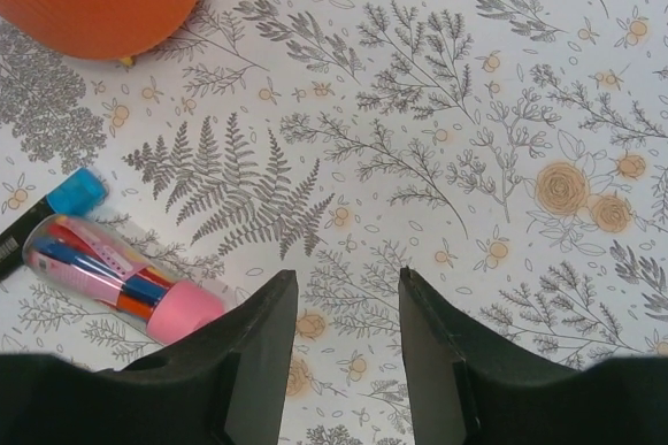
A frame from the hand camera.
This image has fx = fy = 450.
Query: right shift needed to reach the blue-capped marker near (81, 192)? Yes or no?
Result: No.
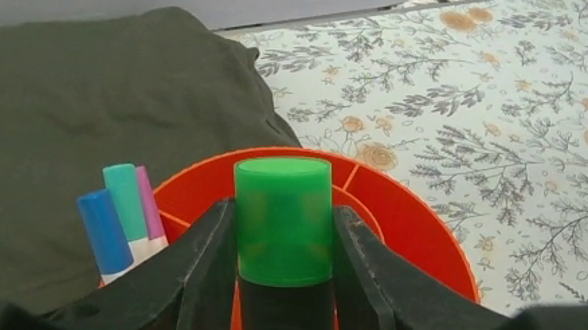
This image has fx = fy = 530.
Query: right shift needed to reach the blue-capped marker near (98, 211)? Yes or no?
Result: No.
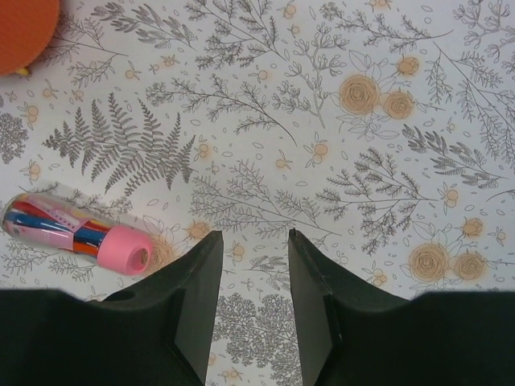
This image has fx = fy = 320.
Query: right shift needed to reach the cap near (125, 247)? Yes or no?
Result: No.
